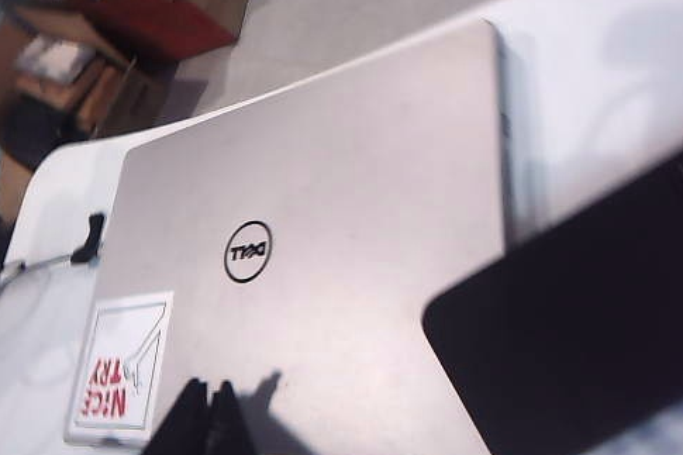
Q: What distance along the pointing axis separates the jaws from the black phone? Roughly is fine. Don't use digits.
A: One hundred nineteen millimetres.
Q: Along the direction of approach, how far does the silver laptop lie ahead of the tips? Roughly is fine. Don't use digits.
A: Two hundred forty-five millimetres.
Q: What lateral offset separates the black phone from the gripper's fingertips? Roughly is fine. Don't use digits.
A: One hundred twenty-seven millimetres right.
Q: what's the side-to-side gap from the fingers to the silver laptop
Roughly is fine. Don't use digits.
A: Twenty-two millimetres right.
